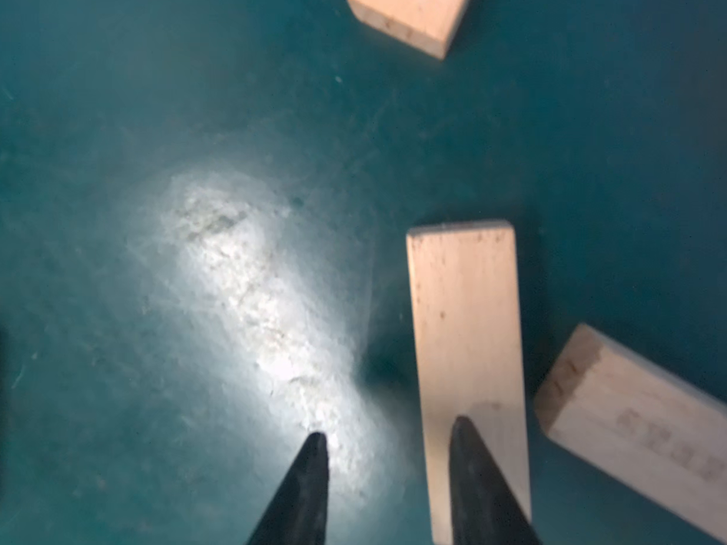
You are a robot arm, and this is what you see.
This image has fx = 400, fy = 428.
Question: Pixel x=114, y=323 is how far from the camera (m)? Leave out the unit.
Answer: 0.127

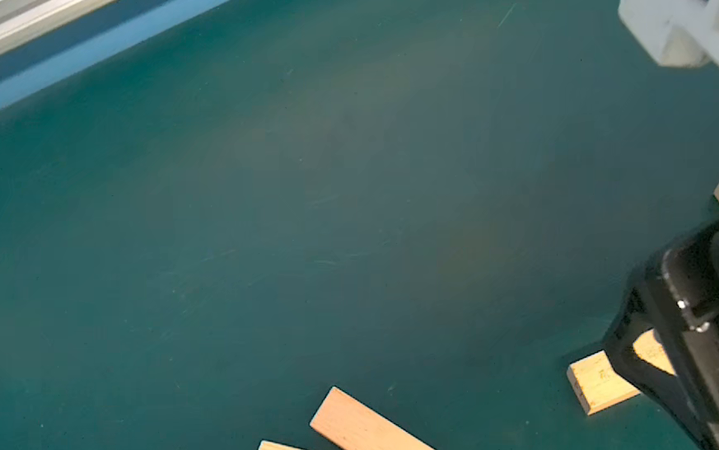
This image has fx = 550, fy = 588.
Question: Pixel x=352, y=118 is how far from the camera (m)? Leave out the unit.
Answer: 0.418

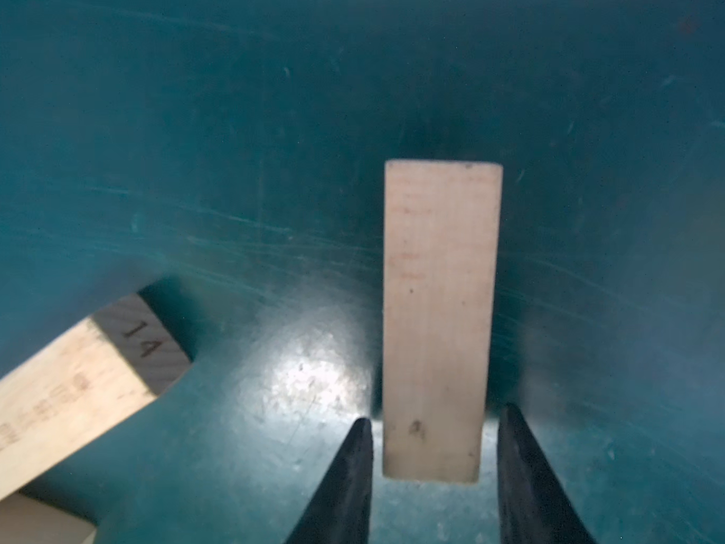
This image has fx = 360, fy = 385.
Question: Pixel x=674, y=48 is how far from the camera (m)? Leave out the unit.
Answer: 0.065

